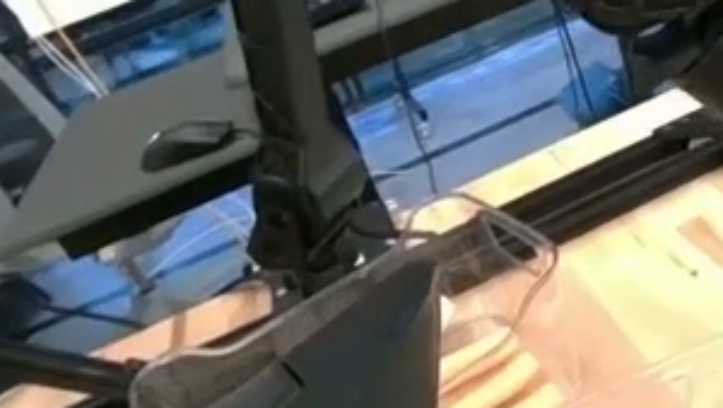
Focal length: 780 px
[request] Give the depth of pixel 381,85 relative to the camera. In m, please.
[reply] It's about 3.613 meters away.
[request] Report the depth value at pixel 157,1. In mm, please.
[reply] The camera is 3085 millimeters from pixel 157,1.
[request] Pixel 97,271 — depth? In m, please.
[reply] 2.623 meters, roughly.
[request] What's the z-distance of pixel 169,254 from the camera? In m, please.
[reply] 2.776 meters from the camera.
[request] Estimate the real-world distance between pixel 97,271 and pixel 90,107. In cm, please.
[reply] Best guess: 120.1 centimeters.
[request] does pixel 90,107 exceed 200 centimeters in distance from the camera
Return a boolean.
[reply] false
